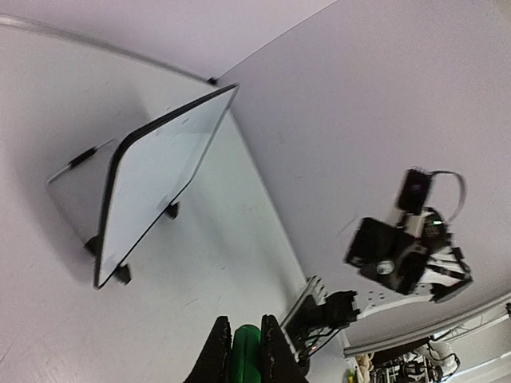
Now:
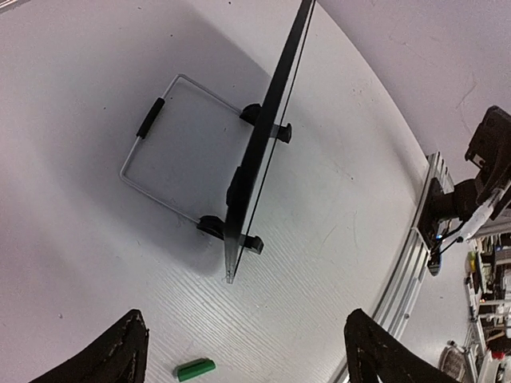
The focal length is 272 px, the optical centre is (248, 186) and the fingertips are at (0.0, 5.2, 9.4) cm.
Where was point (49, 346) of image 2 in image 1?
out of view
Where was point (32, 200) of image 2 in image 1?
out of view
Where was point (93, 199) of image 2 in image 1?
[21, 187]
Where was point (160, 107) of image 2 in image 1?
[91, 153]
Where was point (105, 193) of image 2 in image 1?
[31, 189]
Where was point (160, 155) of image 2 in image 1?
[78, 184]
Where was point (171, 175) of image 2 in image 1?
[79, 202]
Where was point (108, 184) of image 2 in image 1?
[36, 185]
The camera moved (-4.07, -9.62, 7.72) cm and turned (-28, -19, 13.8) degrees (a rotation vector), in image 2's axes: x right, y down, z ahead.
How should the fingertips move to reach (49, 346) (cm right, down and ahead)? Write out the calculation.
Match in image 1: out of view, so can't triangulate
Estimated depth ≈ 17.7 cm
Right of the camera ≈ -18.7 cm
Down from the camera ≈ 15.1 cm
From the fingertips = (right, down, depth) - fingertips = (-18.7, 15.1, 17.7) - (0.0, 5.2, 9.4) = (-18.7, 9.9, 8.3) cm
Would the fingertips close on that exact spot? no
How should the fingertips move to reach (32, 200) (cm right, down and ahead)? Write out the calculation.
Match in image 1: out of view, so can't triangulate
Estimated depth ≈ 20.5 cm
Right of the camera ≈ -20.9 cm
Down from the camera ≈ 1.4 cm
From the fingertips = (right, down, depth) - fingertips = (-20.9, 1.4, 20.5) - (0.0, 5.2, 9.4) = (-20.9, -3.8, 11.1) cm
Would the fingertips close on that exact spot? no
